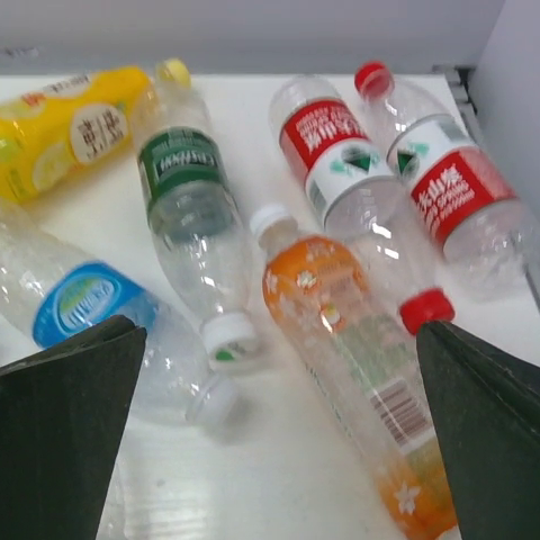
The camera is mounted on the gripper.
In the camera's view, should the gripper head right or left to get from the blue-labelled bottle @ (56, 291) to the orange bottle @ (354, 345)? right
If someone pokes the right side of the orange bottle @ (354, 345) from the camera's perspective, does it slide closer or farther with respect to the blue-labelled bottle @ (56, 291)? closer
